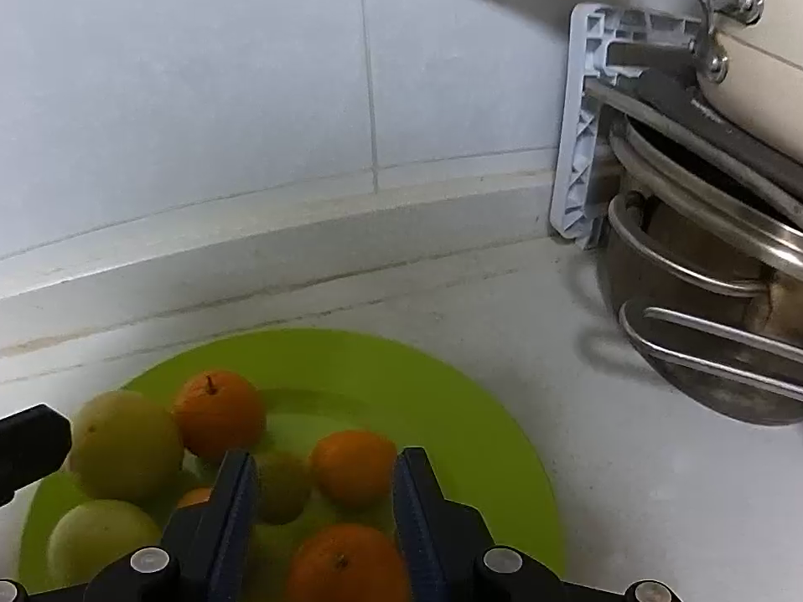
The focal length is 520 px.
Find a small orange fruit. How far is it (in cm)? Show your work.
Location: (351, 464)
Endpoints: (342, 506), (358, 430)
Size in the image = √((358 - 342)² + (506 - 430)²) = 78 px
True size ≈ 3.1 cm
Depth = focal length · true size / size in the image = 520 · 3.1 / 78 = 20.7 cm
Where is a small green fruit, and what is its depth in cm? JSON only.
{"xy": [95, 532], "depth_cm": 15.7}
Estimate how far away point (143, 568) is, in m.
0.075
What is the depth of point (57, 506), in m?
0.199
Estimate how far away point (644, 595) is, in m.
0.062
